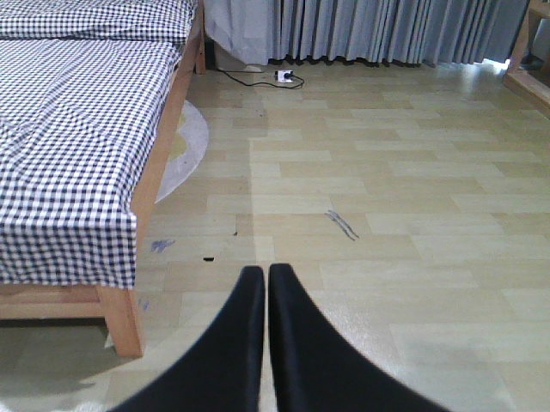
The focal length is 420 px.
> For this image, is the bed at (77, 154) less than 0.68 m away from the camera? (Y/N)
N
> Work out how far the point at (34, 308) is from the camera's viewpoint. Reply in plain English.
The point at (34, 308) has a depth from the camera of 1.02 m.
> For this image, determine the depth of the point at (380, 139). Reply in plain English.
The point at (380, 139) is at a depth of 2.16 m.
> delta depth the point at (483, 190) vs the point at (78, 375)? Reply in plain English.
How much farther the point at (483, 190) is than the point at (78, 375) from the camera: 0.47 m.
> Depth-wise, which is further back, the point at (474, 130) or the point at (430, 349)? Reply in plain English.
When the point at (474, 130) and the point at (430, 349) are compared by camera distance, the farther is the point at (474, 130).
